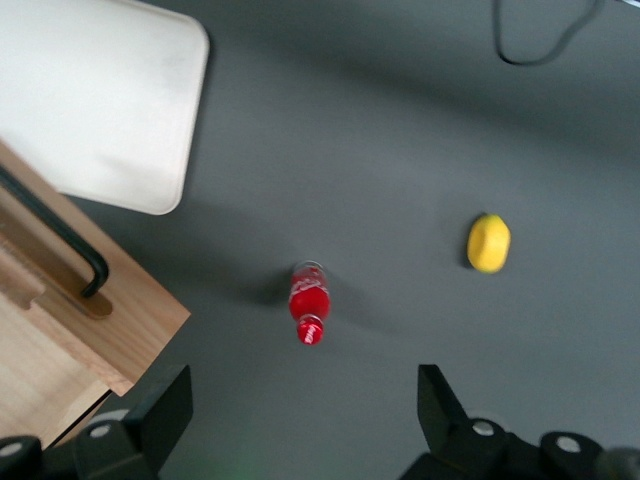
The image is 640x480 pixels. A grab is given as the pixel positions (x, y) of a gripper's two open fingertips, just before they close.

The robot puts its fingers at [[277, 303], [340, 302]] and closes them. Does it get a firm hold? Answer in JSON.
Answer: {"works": false, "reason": "slips"}

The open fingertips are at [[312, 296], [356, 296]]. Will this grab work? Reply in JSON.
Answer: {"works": false, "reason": "misses"}

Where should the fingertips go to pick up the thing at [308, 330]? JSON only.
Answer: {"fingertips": [[288, 322], [331, 320]]}

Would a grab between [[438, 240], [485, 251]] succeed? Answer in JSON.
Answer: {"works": false, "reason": "finger_hits_object"}

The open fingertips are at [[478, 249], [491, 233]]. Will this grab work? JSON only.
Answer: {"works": false, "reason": "too_narrow"}

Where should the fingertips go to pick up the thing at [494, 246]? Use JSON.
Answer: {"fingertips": [[464, 262], [505, 219]]}

